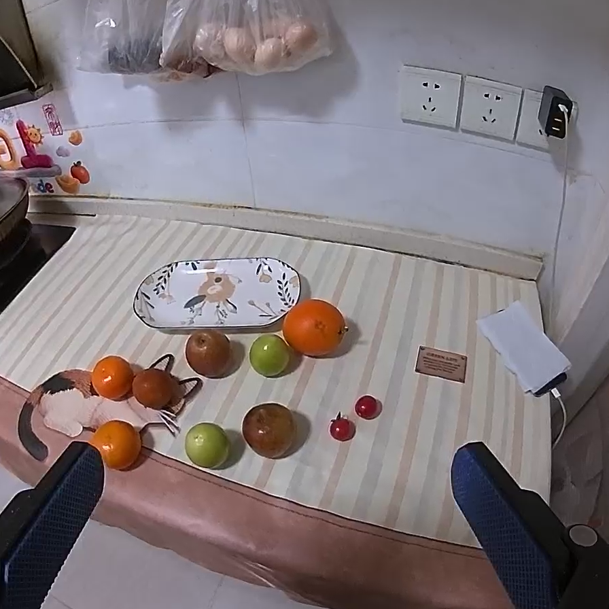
The white oval plate at x=195, y=294 is how far from the small brown label at x=433, y=361, in centimetres? Digits only.
Answer: 39.8
For a two-finger grasp, how wide is the brown fruit at x=206, y=349, in centimetres? Digits only.
Answer: 6.2
Which is closest to the camera between the white oval plate and the brown fruit at x=206, y=349?
Answer: brown fruit
